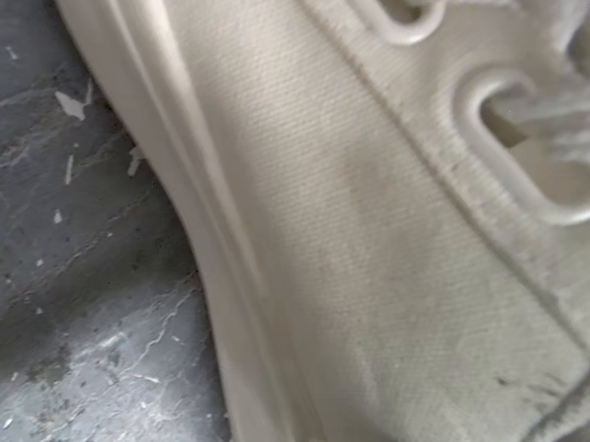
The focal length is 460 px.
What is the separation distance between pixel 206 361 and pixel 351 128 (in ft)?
0.304

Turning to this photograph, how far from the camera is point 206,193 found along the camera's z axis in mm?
111

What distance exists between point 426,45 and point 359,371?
0.205 ft

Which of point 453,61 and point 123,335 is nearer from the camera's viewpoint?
point 453,61

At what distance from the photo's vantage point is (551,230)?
9.0 cm

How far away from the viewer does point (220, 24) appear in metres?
0.093

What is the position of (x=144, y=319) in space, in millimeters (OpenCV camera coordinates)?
(-47, 28, 136)

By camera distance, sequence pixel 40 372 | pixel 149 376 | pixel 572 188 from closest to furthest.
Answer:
1. pixel 572 188
2. pixel 40 372
3. pixel 149 376

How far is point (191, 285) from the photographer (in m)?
0.148

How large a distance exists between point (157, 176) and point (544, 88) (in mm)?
96

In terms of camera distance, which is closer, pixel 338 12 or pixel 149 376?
pixel 338 12

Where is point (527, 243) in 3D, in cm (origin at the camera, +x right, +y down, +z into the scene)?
(3.7, 0.4, 9.0)

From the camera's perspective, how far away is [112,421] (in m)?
0.130

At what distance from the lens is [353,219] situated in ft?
0.323

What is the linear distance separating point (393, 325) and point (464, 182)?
1.16 inches

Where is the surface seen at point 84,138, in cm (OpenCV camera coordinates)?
(-6.0, -2.2, 12.3)

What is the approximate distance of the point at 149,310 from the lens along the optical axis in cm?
13.8

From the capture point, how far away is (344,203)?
98 mm

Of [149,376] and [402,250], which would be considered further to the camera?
[149,376]

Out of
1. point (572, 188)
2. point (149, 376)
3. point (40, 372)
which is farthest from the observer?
point (149, 376)

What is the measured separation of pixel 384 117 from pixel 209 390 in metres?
0.104

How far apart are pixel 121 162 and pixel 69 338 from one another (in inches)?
1.99

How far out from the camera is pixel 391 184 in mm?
95
